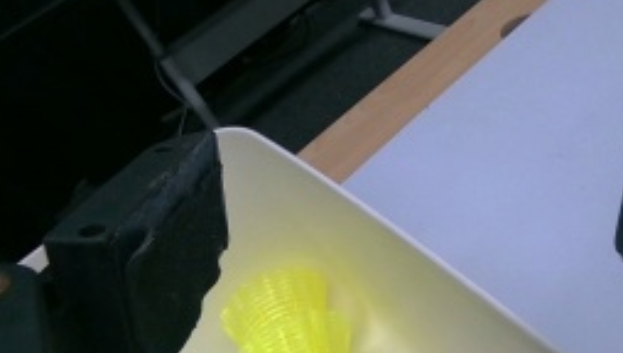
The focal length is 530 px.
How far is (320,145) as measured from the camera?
0.51 m

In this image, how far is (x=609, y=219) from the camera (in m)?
0.30

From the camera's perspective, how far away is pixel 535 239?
0.32 m

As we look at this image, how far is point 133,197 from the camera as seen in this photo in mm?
85

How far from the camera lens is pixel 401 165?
0.42m

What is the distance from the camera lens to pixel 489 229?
1.107 feet

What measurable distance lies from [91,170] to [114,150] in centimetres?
8.6

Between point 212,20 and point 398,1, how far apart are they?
0.76 metres

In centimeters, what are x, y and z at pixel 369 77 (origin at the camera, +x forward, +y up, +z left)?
(179.6, 33.4, -19.9)

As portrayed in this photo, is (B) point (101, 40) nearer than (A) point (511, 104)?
No

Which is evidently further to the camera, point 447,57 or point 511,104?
point 447,57

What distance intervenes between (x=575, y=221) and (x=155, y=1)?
1579 mm

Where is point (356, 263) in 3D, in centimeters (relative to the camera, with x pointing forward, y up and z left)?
(26.7, -4.4, -2.3)

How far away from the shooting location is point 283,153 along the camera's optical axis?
0.23 m

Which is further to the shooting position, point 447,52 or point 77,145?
point 77,145

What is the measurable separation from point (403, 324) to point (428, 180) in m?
0.15

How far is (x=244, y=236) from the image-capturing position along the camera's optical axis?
305 millimetres
